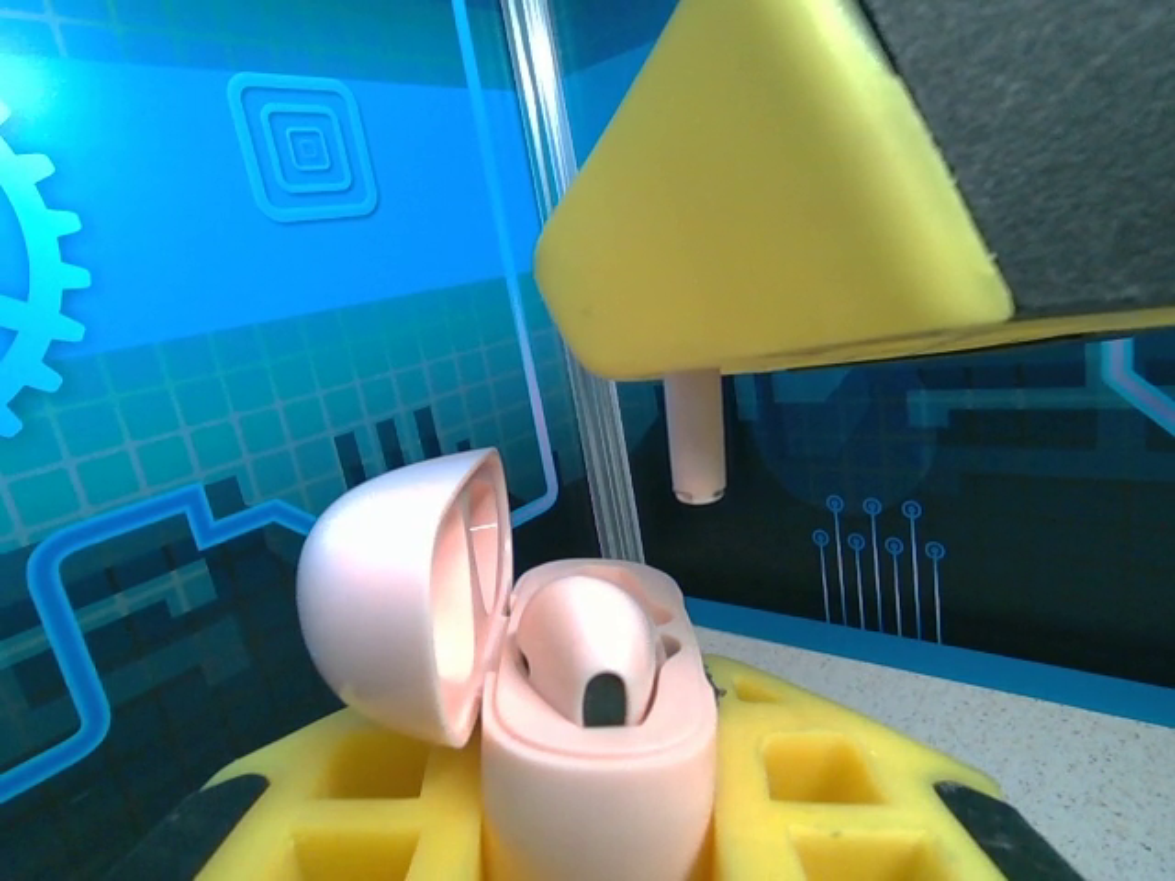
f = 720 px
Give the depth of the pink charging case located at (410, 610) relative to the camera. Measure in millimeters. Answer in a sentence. From the lens, the pink charging case located at (410, 610) is about 55 millimeters away.
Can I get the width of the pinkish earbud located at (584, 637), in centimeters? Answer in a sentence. For the pinkish earbud located at (584, 637), the width is 1.2 centimeters.
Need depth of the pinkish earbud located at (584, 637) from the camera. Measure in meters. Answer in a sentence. Relative to the camera, the pinkish earbud located at (584, 637) sits at a depth of 0.058 meters.
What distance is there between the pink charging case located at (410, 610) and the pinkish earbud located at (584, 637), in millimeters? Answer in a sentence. A straight line from the pink charging case located at (410, 610) to the pinkish earbud located at (584, 637) would be 14 millimeters long.
